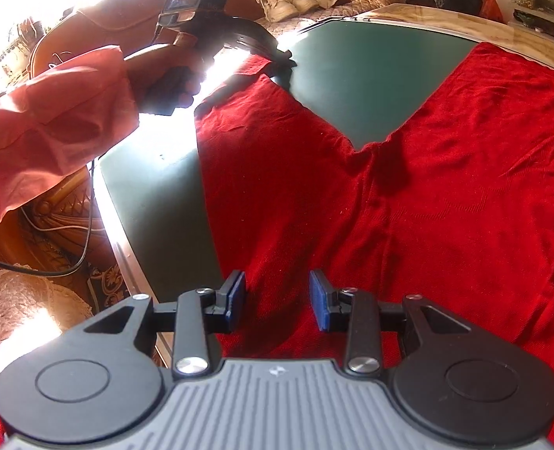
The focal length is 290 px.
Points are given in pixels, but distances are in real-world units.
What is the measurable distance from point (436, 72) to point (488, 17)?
1773mm

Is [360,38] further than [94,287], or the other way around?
[94,287]

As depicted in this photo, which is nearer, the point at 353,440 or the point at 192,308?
the point at 353,440

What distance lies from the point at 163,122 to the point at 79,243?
0.660m

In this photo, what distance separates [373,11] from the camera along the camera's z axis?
1.883 ft

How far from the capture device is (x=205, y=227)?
0.234m

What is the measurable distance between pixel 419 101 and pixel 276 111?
0.157m

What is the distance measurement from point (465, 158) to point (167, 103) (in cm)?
29.3

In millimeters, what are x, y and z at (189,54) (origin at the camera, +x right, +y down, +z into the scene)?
(-93, -177, 259)

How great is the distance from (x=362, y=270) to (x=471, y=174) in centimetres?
12.0

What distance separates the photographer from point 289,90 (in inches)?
13.43

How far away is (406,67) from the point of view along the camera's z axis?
314mm

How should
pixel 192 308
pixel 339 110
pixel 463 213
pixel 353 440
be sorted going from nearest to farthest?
pixel 353 440 < pixel 192 308 < pixel 463 213 < pixel 339 110

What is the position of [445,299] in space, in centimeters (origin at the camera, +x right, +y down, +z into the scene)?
(9.5, 4.3, 14.2)

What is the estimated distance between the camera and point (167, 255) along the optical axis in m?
0.228

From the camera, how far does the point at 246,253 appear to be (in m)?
0.198

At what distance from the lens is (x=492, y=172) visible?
0.181m

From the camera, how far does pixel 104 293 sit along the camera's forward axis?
0.879 m

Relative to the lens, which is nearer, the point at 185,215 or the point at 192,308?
the point at 192,308

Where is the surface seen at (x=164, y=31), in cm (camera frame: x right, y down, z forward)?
(-13.1, -21.9, 26.3)

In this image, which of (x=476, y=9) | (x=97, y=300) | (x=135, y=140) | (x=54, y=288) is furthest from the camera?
(x=476, y=9)

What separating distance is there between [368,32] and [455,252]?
1.502 feet

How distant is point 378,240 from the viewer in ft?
0.576
